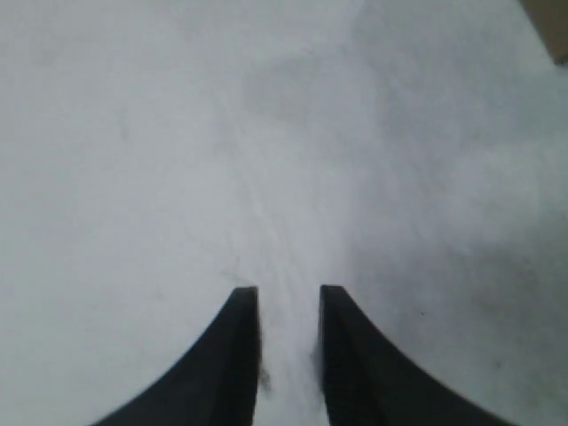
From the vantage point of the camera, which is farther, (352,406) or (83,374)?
(83,374)

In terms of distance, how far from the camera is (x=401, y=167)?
0.813 feet

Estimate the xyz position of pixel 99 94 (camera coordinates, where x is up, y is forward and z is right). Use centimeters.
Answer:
(6.8, 29.9, -12.5)

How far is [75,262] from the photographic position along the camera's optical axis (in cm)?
30.4

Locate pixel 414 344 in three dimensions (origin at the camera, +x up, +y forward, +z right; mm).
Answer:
(-84, 247, 73)

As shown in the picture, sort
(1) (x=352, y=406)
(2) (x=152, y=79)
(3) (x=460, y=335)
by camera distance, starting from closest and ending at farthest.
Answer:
(1) (x=352, y=406), (3) (x=460, y=335), (2) (x=152, y=79)

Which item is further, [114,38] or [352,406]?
[114,38]

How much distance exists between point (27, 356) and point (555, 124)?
36.7 cm

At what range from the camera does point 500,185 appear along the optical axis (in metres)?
0.23

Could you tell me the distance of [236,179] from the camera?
274 mm

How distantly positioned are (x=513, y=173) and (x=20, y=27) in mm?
339

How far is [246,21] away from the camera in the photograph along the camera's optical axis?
272 millimetres

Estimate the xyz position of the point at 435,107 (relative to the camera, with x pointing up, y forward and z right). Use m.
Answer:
(0.048, 0.243, 0.083)

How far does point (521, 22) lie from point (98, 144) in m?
0.27

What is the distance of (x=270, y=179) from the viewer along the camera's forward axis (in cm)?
26.8

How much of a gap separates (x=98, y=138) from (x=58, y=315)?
0.13 meters

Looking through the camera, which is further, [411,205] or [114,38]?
[114,38]

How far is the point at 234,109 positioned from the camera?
274mm

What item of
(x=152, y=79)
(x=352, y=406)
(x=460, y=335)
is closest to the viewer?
(x=352, y=406)

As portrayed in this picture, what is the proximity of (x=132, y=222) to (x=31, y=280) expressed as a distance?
0.301 feet

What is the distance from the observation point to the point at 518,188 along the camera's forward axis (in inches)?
9.15

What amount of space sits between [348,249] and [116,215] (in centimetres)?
15.7

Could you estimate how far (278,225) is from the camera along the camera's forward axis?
26.7 cm
